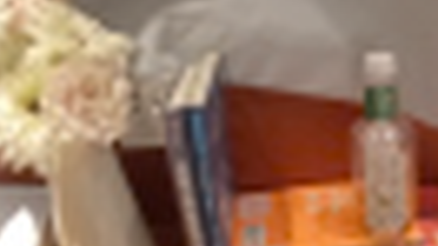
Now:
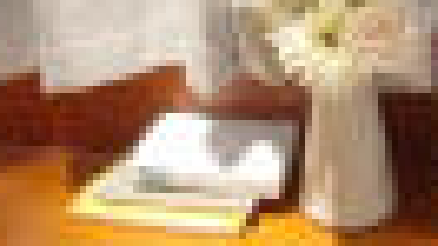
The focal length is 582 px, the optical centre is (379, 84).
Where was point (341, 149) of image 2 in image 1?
[84, 221]
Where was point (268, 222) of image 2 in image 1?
out of view
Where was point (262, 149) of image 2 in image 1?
[22, 220]
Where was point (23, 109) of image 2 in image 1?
out of view
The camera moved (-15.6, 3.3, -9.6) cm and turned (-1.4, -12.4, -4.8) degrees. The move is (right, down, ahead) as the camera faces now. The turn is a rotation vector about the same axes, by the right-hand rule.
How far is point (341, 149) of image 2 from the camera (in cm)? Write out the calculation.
Same point in image 1: (84, 221)
Lens distortion: too large to triangulate
Estimated depth ≈ 71.0 cm
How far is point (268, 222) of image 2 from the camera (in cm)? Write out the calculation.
Same point in image 1: out of view, so can't triangulate
Estimated depth ≈ 74.8 cm
